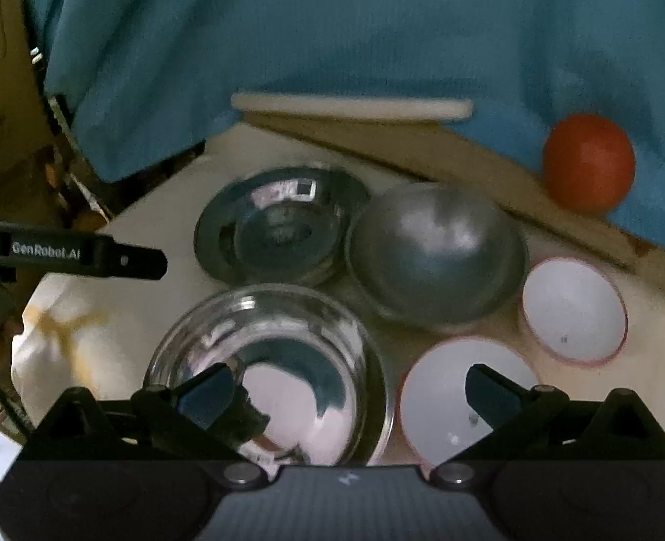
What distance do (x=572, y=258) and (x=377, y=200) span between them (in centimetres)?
16.2

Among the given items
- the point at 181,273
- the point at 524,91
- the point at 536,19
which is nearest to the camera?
the point at 536,19

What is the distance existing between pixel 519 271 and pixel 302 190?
0.725 ft

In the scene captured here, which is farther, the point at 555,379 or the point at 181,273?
the point at 181,273

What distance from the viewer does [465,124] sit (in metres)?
0.296

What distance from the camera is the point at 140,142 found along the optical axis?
1.066 feet

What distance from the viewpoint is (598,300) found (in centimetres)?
23.3

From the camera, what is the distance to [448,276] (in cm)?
25.7

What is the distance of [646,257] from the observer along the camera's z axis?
19.7cm

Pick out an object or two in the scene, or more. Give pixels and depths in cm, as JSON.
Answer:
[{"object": "shiny steel bowl", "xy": [267, 370], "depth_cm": 24.9}, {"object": "white stick", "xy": [353, 107], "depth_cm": 31.0}, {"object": "big blue cloth", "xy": [345, 36], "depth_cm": 28.9}, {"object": "red ball", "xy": [588, 161], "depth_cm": 19.3}, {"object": "dull steel bowl", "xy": [436, 257], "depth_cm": 26.8}, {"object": "flat steel plate", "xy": [279, 230], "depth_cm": 34.1}]

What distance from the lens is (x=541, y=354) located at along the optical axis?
0.237 meters

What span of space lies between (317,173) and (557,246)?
9.35 inches

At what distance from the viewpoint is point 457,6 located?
229 mm

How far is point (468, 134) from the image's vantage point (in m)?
0.294

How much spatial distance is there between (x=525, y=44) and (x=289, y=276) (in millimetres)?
277

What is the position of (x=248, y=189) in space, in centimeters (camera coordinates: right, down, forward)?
(-8.5, -8.1, 35.6)

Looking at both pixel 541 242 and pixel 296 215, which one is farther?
pixel 296 215

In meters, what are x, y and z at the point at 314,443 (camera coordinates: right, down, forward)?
(-0.013, 0.110, 0.215)
